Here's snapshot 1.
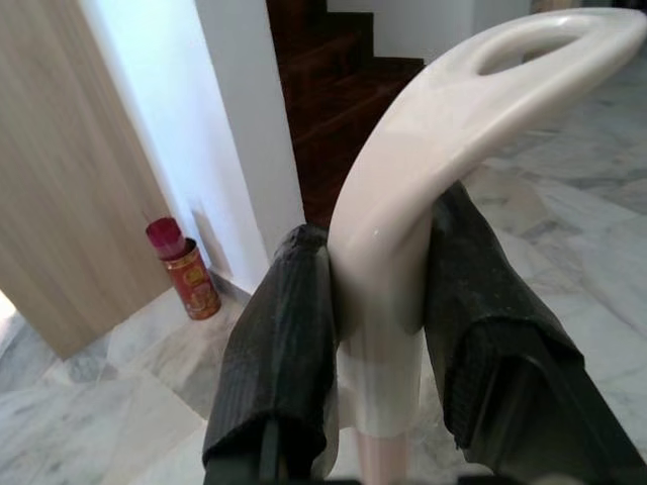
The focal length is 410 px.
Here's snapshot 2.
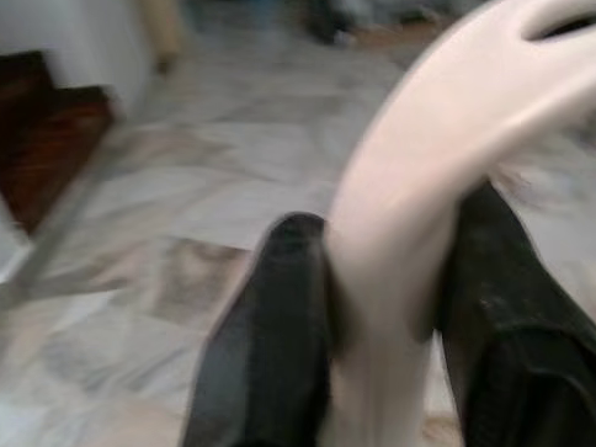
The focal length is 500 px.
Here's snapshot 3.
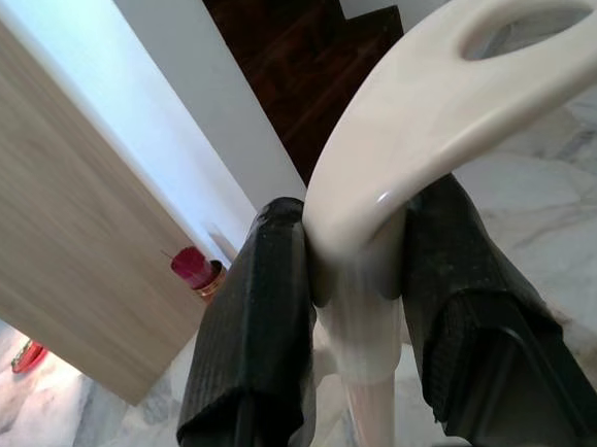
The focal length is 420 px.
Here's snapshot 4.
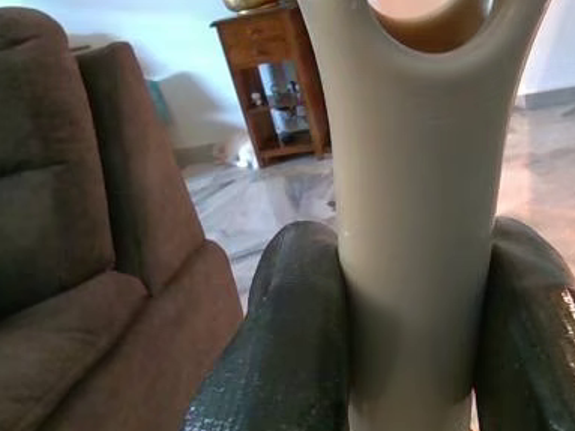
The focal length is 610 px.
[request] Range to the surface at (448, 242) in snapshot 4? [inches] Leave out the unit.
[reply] 2.8
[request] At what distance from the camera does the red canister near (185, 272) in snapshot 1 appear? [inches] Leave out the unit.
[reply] 40.8
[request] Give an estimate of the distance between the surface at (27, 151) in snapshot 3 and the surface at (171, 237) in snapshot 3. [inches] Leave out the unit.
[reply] 16.0
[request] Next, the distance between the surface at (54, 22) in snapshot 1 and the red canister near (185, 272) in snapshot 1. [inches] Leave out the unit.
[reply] 24.2
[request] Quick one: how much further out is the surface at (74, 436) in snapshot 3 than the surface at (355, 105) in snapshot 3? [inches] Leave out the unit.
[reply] 44.7
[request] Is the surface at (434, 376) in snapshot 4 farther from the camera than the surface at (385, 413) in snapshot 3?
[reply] no
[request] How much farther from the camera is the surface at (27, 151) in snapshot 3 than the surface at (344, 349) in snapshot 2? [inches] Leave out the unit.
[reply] 33.1
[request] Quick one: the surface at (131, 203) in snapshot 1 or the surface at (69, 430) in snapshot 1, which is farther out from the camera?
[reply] surface at (131, 203) in snapshot 1
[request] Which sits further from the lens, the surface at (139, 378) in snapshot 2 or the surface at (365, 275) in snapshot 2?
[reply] surface at (139, 378) in snapshot 2
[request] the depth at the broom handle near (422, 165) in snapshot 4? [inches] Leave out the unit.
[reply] 2.6
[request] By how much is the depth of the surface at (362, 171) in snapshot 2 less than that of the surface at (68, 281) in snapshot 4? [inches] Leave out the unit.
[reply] 32.1
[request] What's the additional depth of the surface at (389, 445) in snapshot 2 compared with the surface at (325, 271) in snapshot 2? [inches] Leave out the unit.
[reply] 1.2
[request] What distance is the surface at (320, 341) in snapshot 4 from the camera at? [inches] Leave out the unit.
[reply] 2.7
